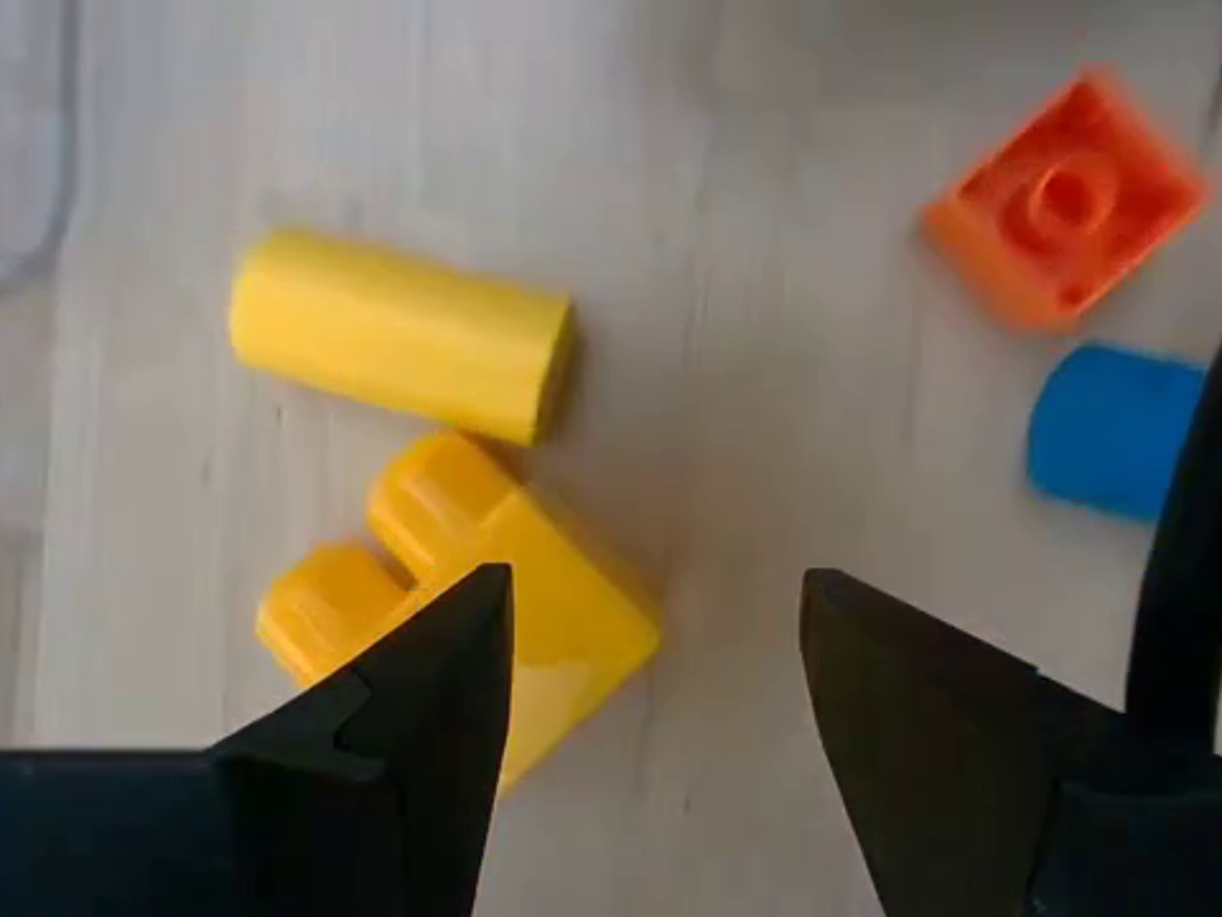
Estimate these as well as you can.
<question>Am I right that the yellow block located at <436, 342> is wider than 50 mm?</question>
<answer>Nope.</answer>
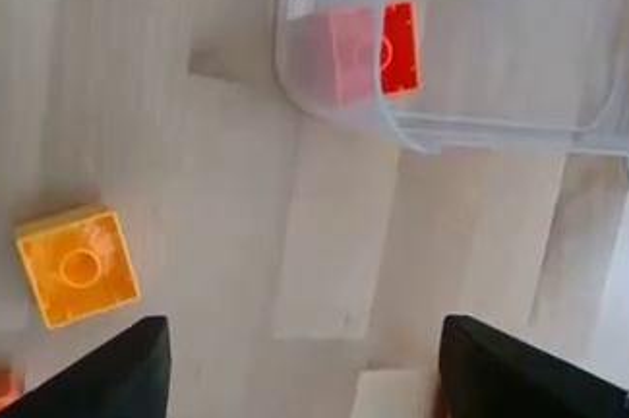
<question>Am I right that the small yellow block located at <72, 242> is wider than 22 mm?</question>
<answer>Yep.</answer>
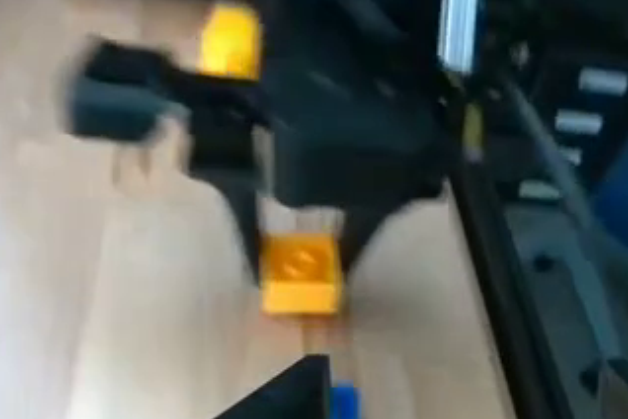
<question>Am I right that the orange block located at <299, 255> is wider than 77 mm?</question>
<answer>Nope.</answer>
